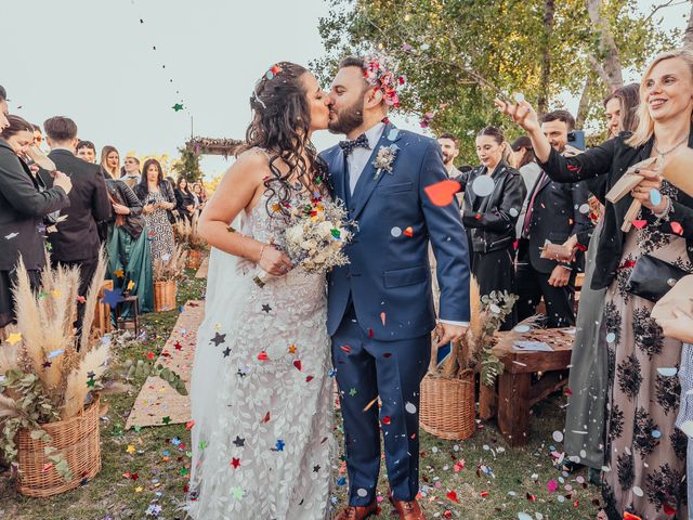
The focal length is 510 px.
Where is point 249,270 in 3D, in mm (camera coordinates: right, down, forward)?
(-465, 49, 2426)

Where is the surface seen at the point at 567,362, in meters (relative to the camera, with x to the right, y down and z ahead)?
(1.55, 0.72, 3.54)

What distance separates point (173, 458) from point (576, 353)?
2.66 metres

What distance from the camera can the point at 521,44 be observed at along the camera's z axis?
10547mm

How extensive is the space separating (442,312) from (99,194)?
4.29 meters

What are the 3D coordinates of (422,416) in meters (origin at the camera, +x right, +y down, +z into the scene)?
(0.55, 1.13, 3.63)

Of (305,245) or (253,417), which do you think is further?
(253,417)

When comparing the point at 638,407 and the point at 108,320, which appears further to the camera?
the point at 108,320

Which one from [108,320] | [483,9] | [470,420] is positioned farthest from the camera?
[483,9]

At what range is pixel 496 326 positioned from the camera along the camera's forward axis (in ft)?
11.9

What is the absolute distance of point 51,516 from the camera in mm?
2670

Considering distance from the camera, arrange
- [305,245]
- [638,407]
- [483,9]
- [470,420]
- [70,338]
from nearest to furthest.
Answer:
1. [305,245]
2. [638,407]
3. [70,338]
4. [470,420]
5. [483,9]

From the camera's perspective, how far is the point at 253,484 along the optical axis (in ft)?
7.90

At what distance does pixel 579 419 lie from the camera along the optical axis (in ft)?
10.1

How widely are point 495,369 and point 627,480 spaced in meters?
1.05

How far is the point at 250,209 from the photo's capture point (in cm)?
236

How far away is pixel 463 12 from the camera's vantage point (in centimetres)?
1000

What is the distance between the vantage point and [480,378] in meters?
3.81

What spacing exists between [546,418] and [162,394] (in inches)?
126

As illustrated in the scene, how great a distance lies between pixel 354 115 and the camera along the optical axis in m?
2.44

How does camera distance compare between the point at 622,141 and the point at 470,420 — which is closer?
the point at 622,141

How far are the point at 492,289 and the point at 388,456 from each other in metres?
2.33

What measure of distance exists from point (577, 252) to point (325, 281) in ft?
8.29
